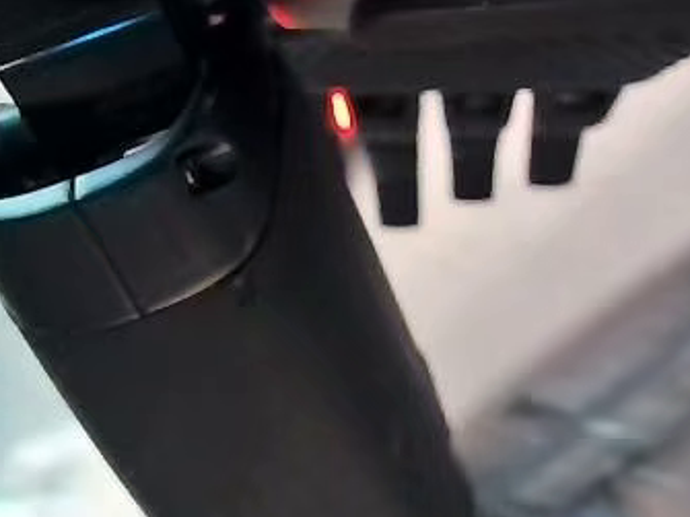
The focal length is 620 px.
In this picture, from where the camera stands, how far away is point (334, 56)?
0.240 ft

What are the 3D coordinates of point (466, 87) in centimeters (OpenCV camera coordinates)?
(1.6, -2.2, 8.2)

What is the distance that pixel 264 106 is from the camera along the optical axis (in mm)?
65

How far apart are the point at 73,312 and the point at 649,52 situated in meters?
0.068

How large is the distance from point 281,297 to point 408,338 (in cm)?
2.6

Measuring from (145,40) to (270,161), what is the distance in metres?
0.015

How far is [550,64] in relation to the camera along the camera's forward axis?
0.072 metres

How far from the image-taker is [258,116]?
6.4cm

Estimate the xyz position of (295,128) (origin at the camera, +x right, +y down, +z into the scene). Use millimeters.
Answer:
(-5, -14, 68)

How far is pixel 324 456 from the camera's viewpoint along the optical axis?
0.248 feet

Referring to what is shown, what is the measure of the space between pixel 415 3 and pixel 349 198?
0.024 m

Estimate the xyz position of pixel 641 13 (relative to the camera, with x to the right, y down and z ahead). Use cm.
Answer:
(3.0, -2.4, 6.1)

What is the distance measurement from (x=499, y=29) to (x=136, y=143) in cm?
3.8

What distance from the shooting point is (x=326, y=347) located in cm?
7.2

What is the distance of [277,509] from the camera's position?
0.254 feet

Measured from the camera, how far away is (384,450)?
78 mm

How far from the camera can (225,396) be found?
69 mm

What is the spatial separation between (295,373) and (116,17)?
0.039m
